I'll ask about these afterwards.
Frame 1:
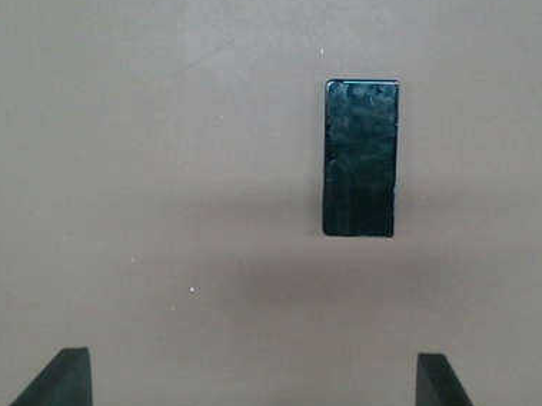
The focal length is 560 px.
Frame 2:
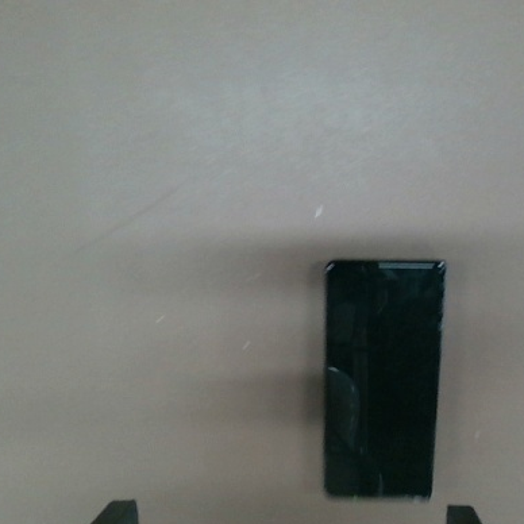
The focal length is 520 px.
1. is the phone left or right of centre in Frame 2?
right
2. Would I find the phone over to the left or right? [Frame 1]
right
